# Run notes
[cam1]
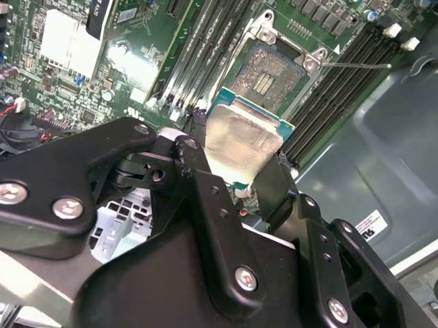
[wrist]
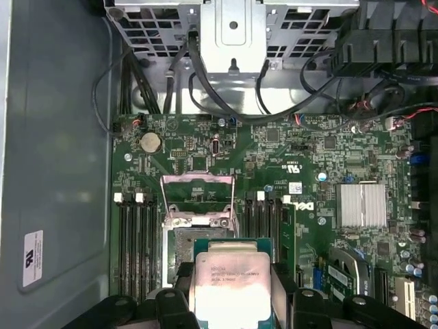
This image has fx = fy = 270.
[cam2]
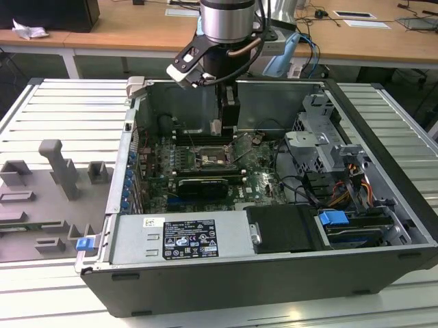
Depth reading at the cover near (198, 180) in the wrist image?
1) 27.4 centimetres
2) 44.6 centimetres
1
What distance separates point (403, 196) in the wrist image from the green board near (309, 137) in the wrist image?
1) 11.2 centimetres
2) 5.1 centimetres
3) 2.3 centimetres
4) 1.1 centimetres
1
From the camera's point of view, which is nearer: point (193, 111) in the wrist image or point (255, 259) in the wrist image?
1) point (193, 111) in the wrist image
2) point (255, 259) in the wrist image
2
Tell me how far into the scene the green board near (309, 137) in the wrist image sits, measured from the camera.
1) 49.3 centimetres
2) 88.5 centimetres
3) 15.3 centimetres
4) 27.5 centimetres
4
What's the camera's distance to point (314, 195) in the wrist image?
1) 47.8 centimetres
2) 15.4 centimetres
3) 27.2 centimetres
3
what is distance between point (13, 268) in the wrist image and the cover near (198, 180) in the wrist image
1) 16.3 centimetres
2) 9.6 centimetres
1
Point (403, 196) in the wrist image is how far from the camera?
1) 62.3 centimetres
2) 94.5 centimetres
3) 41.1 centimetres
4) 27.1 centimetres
4
